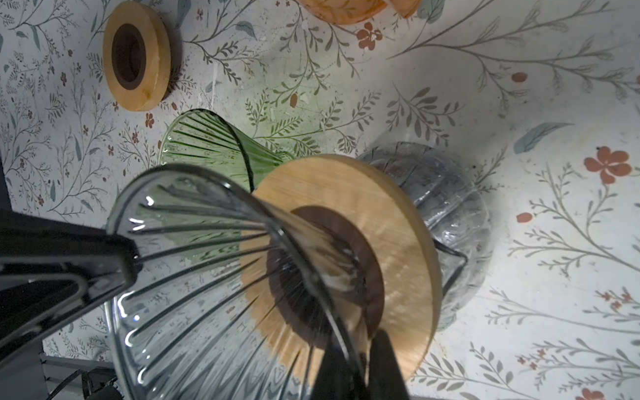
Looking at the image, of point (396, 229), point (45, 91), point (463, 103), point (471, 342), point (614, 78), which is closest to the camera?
point (396, 229)

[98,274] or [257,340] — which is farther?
[257,340]

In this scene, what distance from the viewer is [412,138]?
0.722 feet

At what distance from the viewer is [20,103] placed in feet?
1.91

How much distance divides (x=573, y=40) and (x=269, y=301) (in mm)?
199

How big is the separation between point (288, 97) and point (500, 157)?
17.0 cm

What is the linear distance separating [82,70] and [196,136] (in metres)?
0.32

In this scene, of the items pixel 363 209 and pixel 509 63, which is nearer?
pixel 363 209

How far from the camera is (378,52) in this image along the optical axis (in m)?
0.22

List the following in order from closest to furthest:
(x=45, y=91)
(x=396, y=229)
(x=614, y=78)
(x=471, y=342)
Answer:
(x=396, y=229) < (x=614, y=78) < (x=471, y=342) < (x=45, y=91)

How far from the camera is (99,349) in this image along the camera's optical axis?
557mm

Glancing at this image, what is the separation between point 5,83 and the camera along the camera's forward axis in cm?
60.0

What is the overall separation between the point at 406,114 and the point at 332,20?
8.6 centimetres

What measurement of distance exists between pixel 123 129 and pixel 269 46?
0.798 ft

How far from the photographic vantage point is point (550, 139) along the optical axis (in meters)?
0.17

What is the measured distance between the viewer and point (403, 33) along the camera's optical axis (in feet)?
0.68

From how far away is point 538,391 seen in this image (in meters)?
0.21

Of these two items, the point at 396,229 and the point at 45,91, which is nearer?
the point at 396,229

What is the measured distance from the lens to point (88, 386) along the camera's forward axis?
1.909 feet

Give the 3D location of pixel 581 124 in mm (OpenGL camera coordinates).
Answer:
(143, 38, -162)

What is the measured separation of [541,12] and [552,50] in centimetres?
2.1

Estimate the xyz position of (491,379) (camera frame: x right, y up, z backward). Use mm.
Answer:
(115, -111, -222)

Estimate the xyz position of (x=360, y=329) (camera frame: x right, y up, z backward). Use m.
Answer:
(0.012, -0.035, -0.102)
